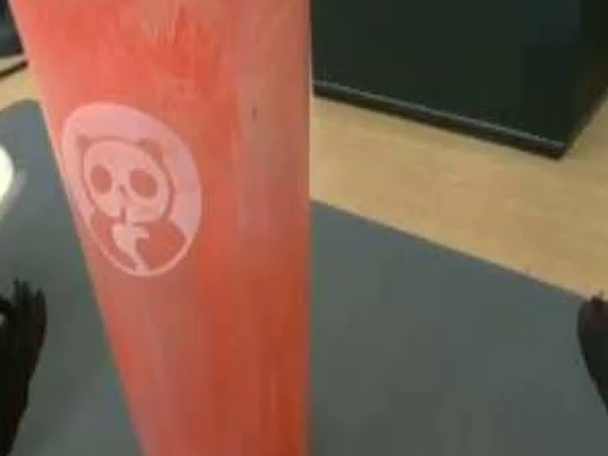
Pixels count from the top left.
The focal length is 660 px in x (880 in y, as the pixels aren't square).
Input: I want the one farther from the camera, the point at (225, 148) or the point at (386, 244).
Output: The point at (386, 244)
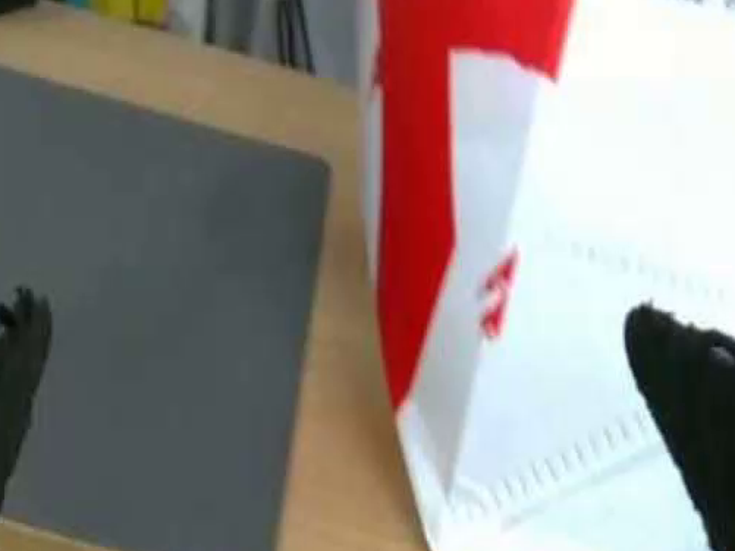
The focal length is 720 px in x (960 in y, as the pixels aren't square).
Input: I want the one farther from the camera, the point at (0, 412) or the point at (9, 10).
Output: The point at (9, 10)
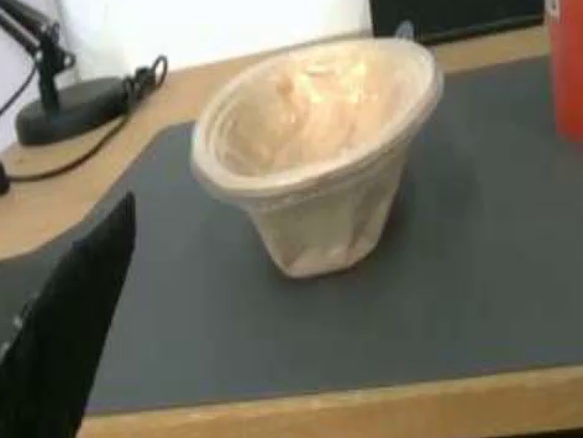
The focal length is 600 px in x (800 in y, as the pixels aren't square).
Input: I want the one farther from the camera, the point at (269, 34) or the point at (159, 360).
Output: The point at (269, 34)
